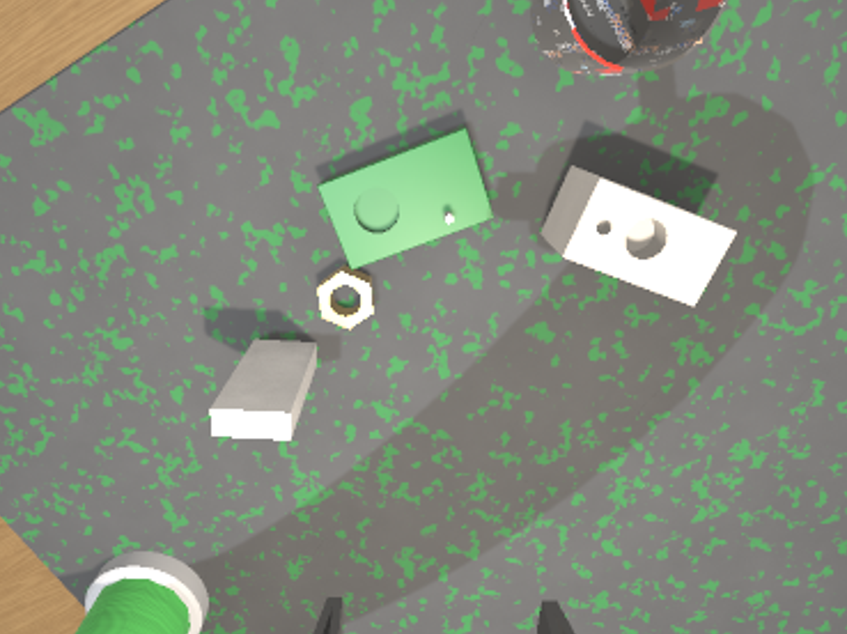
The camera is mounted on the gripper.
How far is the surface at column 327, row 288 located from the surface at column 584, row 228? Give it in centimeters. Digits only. 15.3
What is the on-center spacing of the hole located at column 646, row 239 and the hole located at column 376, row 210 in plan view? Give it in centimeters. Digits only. 14.1
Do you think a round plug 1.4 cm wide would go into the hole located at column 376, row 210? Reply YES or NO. YES
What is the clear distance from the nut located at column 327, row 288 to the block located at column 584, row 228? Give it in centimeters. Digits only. 10.7
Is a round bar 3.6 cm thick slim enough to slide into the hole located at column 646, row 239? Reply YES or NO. NO
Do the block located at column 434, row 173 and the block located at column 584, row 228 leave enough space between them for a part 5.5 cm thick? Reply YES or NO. NO
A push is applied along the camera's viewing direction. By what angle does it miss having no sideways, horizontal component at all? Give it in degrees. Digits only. 19
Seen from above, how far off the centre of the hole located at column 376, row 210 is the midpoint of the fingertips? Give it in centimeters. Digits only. 3.9
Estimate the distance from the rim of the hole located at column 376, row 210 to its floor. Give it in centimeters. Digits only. 0.7
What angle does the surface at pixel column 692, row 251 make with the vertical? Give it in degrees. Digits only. 90
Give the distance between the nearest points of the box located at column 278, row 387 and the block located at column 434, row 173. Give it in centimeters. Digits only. 6.1
